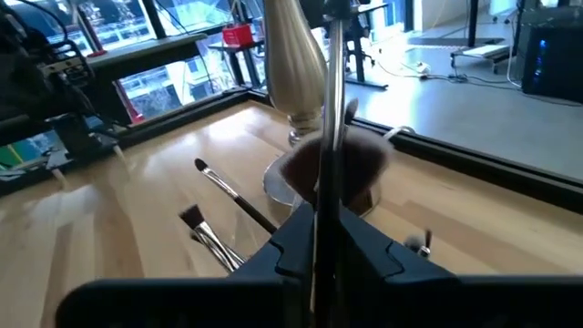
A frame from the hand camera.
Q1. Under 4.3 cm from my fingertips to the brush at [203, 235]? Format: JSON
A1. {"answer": false}

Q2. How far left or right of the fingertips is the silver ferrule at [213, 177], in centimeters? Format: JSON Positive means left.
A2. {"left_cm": 13.0}

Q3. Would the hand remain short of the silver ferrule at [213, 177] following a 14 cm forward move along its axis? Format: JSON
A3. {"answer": true}

